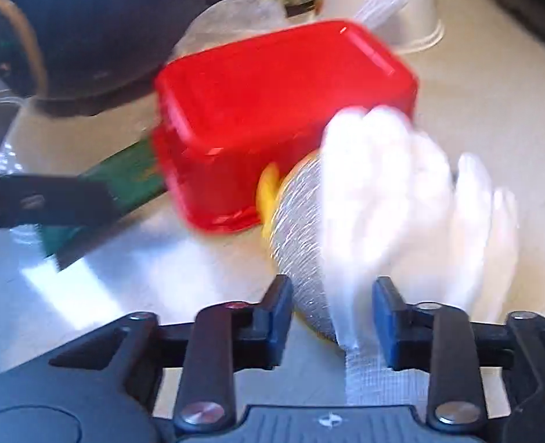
dist the point at x=155, y=303 to the point at x=332, y=69? In millimeters, please. A rough figure will do.
169
Which of these is closer to the viewer: the point at x=14, y=128 or the point at x=143, y=390?
point at x=143, y=390
Is the distance from the camera to the point at x=332, y=69 smaller than the distance from the camera to the point at x=188, y=357? True or false?
False
Depth estimate for the point at x=155, y=303, please. In millimeters, please. A rough figure will do.
230
camera distance: the point at x=518, y=366 less than the point at x=24, y=172? True or false?
True
Could you tell me how far apart the point at x=14, y=128 and the point at x=188, y=357 really are? In millimeters, please. A rough figure will do.
387
